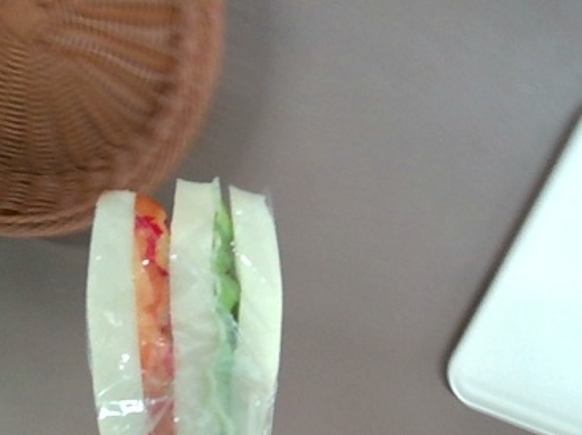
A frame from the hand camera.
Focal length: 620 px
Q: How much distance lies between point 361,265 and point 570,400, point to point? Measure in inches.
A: 8.3 inches.
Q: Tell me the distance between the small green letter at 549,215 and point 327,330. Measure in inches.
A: Not in the image.
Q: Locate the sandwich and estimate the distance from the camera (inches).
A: 184,360, 5.9 inches
